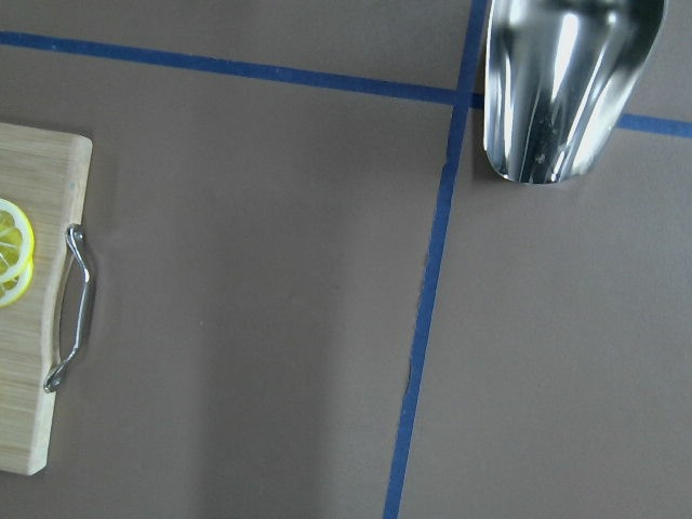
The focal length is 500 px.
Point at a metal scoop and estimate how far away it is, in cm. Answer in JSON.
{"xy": [562, 87], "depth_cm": 31.3}
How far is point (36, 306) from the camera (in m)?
0.343
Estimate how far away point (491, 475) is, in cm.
34.4
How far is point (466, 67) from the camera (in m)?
0.336
